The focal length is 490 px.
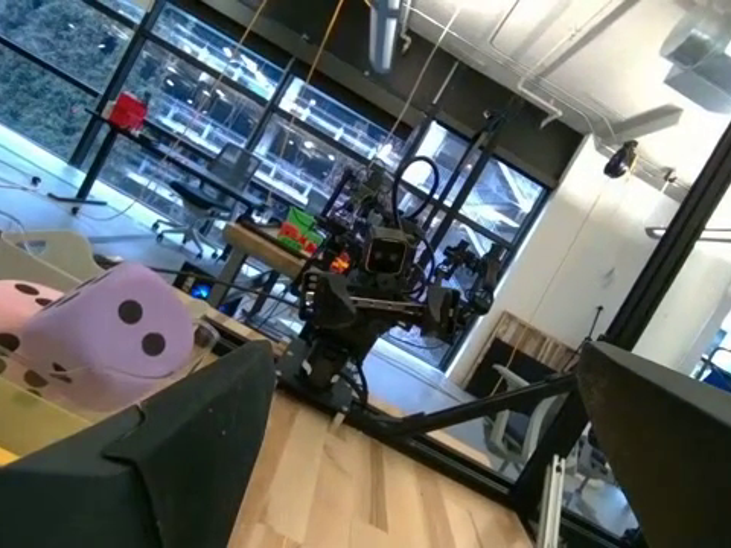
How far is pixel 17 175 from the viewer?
12.691 feet

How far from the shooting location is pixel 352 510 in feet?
1.672

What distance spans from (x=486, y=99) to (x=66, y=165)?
12.365 ft

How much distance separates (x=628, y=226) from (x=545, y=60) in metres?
1.690

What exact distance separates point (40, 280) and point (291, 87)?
4.288 metres

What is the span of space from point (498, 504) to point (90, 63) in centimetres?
504.2

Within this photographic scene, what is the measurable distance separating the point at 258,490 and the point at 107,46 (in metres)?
5.016

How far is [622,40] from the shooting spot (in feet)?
10.598

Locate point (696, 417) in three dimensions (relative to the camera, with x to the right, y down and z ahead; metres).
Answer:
(0.049, 0.021, 0.070)

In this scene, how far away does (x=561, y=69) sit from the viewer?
3824 mm

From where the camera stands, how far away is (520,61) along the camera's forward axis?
13.216 ft

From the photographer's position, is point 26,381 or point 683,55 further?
point 683,55

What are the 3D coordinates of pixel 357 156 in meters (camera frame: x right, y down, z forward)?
(-0.070, -1.060, 4.457)

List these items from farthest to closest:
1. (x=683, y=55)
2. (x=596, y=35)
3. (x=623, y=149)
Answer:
(x=623, y=149), (x=596, y=35), (x=683, y=55)

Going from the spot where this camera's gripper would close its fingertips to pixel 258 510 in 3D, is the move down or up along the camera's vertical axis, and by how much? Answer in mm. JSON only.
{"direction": "down", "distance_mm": 188}

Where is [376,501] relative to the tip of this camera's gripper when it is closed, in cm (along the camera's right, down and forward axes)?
(-0.2, 23.6, 44.2)

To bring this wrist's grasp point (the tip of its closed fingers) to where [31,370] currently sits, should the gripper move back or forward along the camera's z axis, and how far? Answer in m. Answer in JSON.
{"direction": "forward", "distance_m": 0.227}

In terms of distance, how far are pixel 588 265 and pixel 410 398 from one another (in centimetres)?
218.5

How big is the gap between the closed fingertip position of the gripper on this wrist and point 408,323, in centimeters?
46.6

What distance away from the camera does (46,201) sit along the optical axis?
3.725 m

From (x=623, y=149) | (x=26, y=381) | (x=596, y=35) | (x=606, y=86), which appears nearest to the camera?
(x=26, y=381)

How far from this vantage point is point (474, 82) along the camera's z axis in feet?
14.448

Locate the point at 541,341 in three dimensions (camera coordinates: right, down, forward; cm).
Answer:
(163.8, 63.0, 450.1)

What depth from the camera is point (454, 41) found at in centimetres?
424.8

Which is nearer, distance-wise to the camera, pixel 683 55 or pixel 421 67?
pixel 683 55

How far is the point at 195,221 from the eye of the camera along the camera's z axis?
4.383 meters
